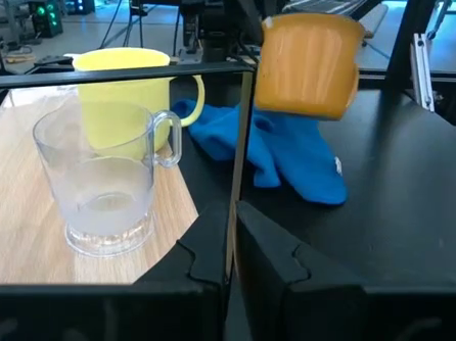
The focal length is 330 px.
Q: Compute the left/right, up/down and forward/back components of the move to the yellow mug at 145,92, in the hand frame.
A: Left: 57 mm, up: 13 mm, forward: 195 mm
Q: How far away from the viewer does the orange mug at 306,82 sit?
A: 311 mm
Q: What lateral and vertical jog brings the TCP onto the line toward the orange mug at 306,82?
A: Right: 90 mm, up: 18 mm
